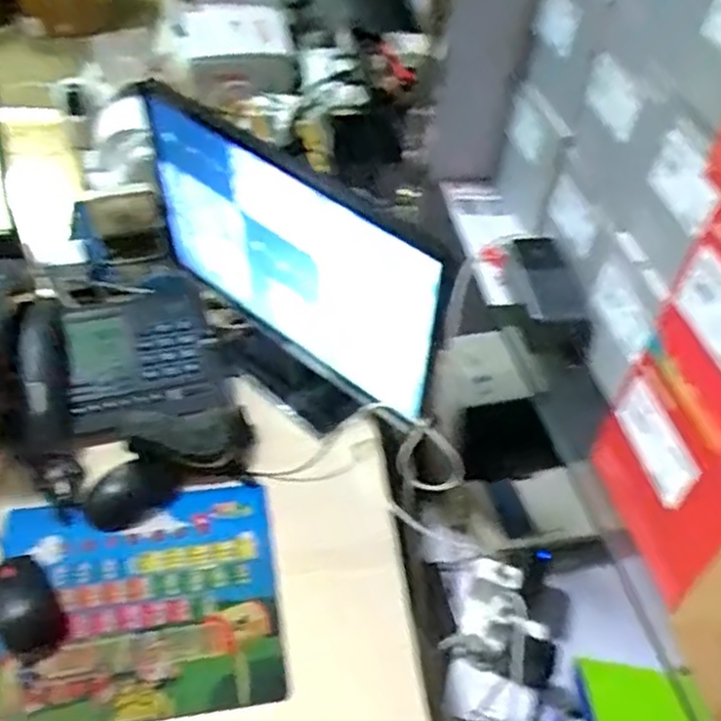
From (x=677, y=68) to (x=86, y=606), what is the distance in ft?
2.361

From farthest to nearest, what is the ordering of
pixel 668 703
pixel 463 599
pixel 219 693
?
pixel 463 599, pixel 668 703, pixel 219 693

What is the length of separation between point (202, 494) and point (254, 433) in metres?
0.126

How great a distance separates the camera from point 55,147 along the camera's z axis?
1223 millimetres

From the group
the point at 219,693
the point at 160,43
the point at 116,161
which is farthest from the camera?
the point at 160,43

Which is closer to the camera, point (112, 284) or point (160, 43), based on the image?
point (112, 284)

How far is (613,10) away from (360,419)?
525 mm

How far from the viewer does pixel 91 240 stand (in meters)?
1.085

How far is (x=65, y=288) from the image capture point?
998mm

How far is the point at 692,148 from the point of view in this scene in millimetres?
554

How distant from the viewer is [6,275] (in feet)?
3.026

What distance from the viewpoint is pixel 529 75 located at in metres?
0.787

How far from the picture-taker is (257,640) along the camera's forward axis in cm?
72.6

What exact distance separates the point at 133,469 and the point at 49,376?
0.163 m

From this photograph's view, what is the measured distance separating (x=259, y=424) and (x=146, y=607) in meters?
0.275

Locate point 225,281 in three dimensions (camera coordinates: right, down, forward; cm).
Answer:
(-17.9, -10.5, 97.5)

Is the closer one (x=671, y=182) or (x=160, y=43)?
(x=671, y=182)

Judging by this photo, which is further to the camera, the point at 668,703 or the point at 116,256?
the point at 116,256

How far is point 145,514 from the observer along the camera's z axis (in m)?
0.804

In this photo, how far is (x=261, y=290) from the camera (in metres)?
0.947

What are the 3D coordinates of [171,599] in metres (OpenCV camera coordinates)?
(-0.192, 0.242, 0.743)

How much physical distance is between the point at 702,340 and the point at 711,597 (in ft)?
0.545

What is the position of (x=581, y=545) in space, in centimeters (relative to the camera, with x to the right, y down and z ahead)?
(29.4, 24.6, 97.6)
